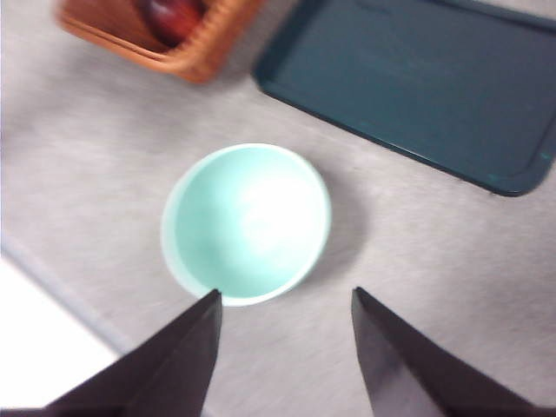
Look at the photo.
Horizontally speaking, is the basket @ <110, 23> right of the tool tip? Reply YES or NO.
NO
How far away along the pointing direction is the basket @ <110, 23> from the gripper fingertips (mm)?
~379 millimetres
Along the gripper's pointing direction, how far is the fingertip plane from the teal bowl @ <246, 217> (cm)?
~20.4 centimetres
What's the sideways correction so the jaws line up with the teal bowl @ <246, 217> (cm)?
3.3 centimetres left
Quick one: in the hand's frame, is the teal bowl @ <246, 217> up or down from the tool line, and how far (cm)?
5.7 centimetres down
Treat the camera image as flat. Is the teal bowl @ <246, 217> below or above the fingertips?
above
